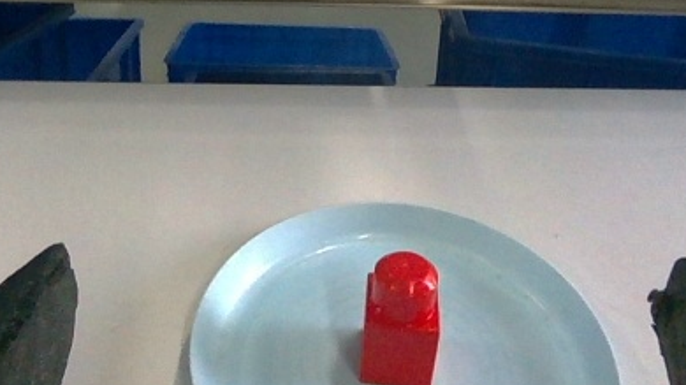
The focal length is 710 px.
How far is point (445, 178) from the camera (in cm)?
44.9
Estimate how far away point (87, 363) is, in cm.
31.8
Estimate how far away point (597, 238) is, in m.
0.40
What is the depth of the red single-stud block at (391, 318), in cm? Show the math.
Physical size ≈ 3.1 cm
Edge pixels: (365, 316), (441, 323)
Apparent size = sqrt((441 - 365)^2 + (323 - 316)^2) = 76 px
Depth = focal length * physical size / apparent size = 710 * 3.1 / 76 = 29.0 cm
